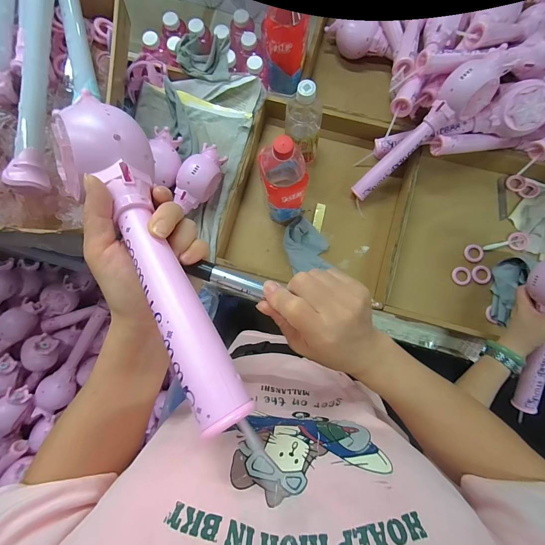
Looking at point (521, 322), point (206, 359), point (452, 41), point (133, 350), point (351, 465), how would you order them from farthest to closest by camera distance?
1. point (452, 41)
2. point (521, 322)
3. point (133, 350)
4. point (351, 465)
5. point (206, 359)

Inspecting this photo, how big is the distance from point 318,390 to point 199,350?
197 mm

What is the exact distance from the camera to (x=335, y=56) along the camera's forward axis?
65.7 centimetres

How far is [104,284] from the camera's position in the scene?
0.21 m

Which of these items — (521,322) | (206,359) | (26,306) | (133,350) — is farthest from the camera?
(26,306)

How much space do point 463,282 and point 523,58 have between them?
0.41 m

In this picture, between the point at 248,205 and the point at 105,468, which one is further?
the point at 248,205

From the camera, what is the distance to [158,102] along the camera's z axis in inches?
22.45

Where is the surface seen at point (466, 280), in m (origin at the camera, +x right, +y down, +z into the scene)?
(0.401, 0.016, 0.579)

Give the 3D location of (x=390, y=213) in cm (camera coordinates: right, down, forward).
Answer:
(25.5, -12.9, 60.7)

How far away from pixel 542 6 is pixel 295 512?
93.5cm

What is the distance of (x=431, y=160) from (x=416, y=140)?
0.12 metres

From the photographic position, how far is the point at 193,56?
582 millimetres

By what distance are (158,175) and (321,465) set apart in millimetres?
521

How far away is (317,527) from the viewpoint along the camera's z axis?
0.17 meters

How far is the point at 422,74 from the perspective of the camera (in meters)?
0.49

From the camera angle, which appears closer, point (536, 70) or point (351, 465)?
point (351, 465)

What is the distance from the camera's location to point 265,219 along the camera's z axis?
24.08 inches

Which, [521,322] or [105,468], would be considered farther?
[521,322]

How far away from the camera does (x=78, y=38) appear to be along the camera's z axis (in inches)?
16.94

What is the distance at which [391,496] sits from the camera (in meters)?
0.18

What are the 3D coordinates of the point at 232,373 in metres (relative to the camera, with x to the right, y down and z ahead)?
(-0.025, 0.063, 0.175)

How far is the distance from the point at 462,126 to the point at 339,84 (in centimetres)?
28.4
